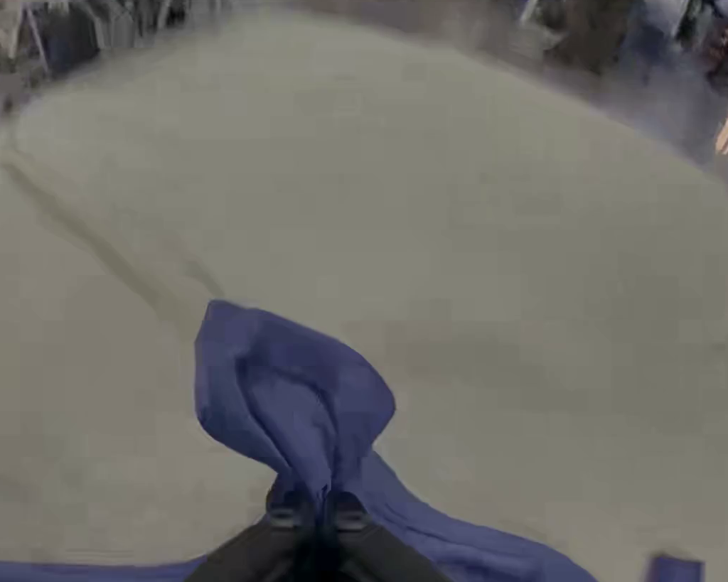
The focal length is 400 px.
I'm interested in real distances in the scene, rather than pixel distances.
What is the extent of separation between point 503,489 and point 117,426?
32.8 cm

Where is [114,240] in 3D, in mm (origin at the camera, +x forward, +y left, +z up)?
(424, 298, 66)

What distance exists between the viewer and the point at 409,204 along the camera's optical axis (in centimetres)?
49.7

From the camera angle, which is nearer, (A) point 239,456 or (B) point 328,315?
(A) point 239,456

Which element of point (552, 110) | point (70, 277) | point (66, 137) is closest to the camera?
point (70, 277)

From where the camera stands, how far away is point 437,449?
30.7 centimetres

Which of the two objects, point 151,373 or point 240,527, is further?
point 151,373

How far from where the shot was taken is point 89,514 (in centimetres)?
23.7

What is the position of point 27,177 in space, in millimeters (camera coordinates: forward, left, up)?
(513, 567, 211)

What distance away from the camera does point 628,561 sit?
246 mm

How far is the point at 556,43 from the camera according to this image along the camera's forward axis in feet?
10.270

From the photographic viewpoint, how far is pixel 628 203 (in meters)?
0.574

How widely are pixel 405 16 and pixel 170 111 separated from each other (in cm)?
347.9

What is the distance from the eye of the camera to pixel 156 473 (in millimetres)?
269

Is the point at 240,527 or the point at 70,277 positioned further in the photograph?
the point at 70,277

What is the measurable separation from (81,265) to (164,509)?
0.306m

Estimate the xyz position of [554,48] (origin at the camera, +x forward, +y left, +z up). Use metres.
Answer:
(3.102, -1.812, 2.250)

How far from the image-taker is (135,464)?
0.270 m

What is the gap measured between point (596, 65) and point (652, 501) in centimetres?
346.8

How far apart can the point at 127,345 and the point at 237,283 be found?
126 millimetres

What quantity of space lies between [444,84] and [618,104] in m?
2.574

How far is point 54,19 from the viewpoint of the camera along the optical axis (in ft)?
4.633

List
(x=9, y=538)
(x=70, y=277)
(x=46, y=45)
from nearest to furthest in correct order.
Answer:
(x=9, y=538)
(x=70, y=277)
(x=46, y=45)
